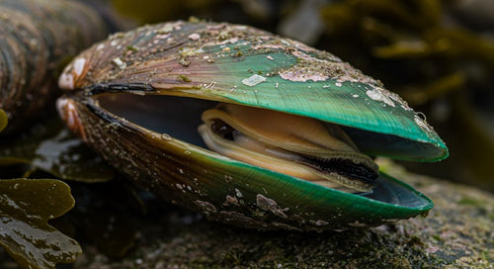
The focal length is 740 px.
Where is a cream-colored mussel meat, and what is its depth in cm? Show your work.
Location: (288, 146)
Endpoints: (203, 119), (376, 172)
Size in pixels = sqrt((376 - 203)^2 + (172 - 119)^2) = 181 px
Real size: about 4.8 cm
Depth = focal length * real size / size in pixels = 740 * 4.8 / 181 = 19.6 cm
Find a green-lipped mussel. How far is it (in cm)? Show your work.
Location: (247, 126)
Endpoints: (60, 78), (446, 155)
Size in pixels = sqrt((446 - 60)^2 + (155 - 78)^2) = 394 px
Real size: about 10.1 cm
Depth = focal length * real size / size in pixels = 740 * 10.1 / 394 = 19.0 cm
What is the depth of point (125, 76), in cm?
19.6
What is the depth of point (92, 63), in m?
0.21
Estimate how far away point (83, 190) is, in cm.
22.8
